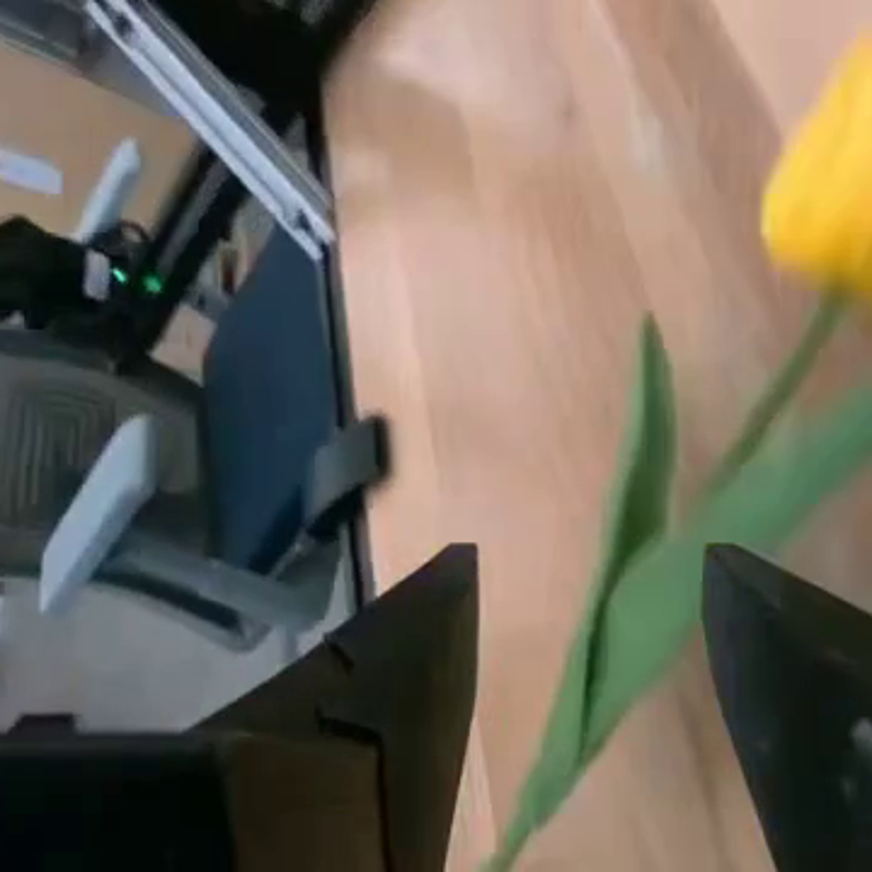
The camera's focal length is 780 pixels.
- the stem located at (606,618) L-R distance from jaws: Right: 0.9 centimeters.
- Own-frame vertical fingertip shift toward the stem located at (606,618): Down.
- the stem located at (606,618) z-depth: 15.7 centimeters.
